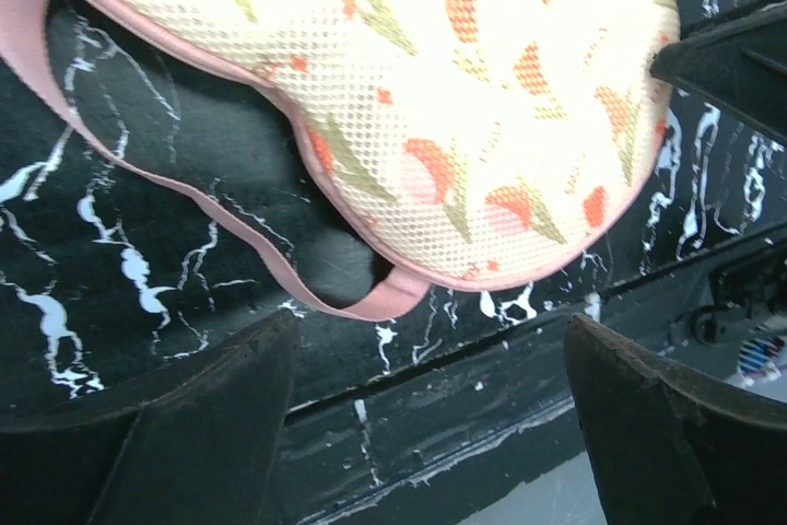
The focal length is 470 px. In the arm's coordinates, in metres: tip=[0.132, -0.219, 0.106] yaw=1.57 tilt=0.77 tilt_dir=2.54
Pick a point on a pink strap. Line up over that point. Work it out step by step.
Pink strap: at (22, 57)
Spot straight below the gripper: (340, 259)
Error right in the picture ≈ -0.105 m
Error up in the picture ≈ 0.082 m
Picture right, in the arm's axes = (cos(yaw), sin(yaw)) = (cos(1.57), sin(1.57)) = (0.001, 1.000)
Picture up, in the arm's axes = (-sin(yaw), cos(yaw)) = (-1.000, 0.001)
Move = error right · picture right + error up · picture up = -0.105 · (0.001, 1.000) + 0.082 · (-1.000, 0.001) = (-0.082, -0.105) m
New position = tip + move = (0.132, -0.219) + (-0.082, -0.105) = (0.050, -0.324) m
Length of the move = √((-0.082)² + (-0.105)²) = 0.133 m
Lined up before moving (within 0.02 m)? 0.133 ≥ 0.02, so no
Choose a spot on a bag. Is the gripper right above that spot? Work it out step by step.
Bag: at (476, 108)
Spot straight below the gripper: (340, 259)
Error right in the picture ≈ 0.044 m
Error up in the picture ≈ 0.067 m
Picture right, in the arm's axes = (cos(yaw), sin(yaw)) = (cos(1.57), sin(1.57)) = (0.001, 1.000)
Picture up, in the arm's axes = (-sin(yaw), cos(yaw)) = (-1.000, 0.001)
Move = error right · picture right + error up · picture up = 0.044 · (0.001, 1.000) + 0.067 · (-1.000, 0.001) = (-0.067, 0.044) m
New position = tip + move = (0.132, -0.219) + (-0.067, 0.044) = (0.065, -0.175) m
Length of the move = √((-0.067)² + 0.044²) = 0.080 m
Lined up (within 0.02 m)? 0.080 ≥ 0.02, so no
